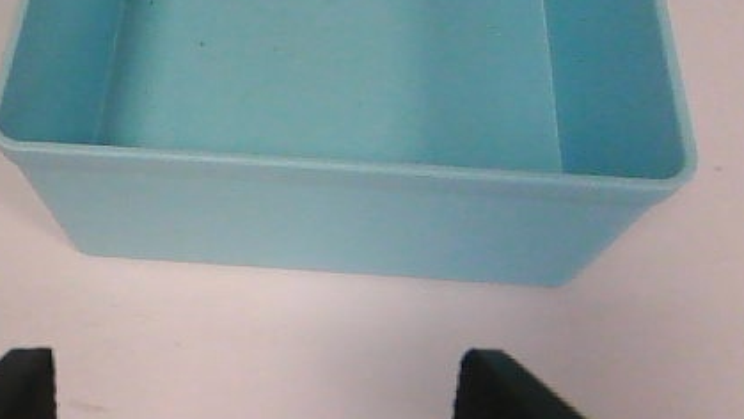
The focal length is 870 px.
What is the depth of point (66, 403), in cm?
35.7
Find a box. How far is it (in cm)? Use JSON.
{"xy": [348, 34], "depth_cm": 44.3}
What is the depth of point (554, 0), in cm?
43.4
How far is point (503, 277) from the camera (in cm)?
37.2
